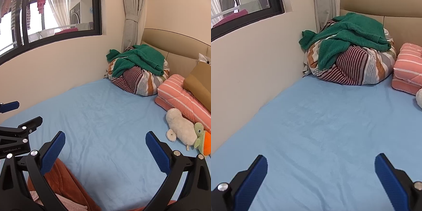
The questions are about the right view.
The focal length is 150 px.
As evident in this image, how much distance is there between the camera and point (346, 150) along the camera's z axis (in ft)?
1.727

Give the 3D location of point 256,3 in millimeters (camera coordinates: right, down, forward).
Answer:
(-463, -793, 874)

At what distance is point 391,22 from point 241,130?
1298 mm

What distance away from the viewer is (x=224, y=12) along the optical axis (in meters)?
0.706

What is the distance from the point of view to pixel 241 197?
0.068 meters

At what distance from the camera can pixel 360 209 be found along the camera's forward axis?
34.4 cm

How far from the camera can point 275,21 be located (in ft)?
2.540

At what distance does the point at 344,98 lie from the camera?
78.0 cm

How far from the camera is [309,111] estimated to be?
0.746 meters

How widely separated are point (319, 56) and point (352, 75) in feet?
0.760

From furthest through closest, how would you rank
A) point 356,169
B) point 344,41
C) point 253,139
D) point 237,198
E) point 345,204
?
1. point 344,41
2. point 253,139
3. point 356,169
4. point 345,204
5. point 237,198

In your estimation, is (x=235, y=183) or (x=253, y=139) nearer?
(x=235, y=183)

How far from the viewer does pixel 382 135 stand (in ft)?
1.793

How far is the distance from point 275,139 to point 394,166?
1.664 ft

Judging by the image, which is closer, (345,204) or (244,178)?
(244,178)

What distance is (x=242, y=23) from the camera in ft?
2.254

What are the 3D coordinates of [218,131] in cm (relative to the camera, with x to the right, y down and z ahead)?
(-52.6, 13.1, 66.2)

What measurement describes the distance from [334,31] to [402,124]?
697mm

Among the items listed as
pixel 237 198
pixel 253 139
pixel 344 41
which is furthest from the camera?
pixel 344 41

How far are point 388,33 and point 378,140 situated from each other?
2.675 ft

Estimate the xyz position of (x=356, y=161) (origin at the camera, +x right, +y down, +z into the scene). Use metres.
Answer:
(0.140, 0.196, 0.480)

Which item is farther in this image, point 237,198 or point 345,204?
point 345,204

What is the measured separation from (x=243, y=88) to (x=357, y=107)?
60.9cm
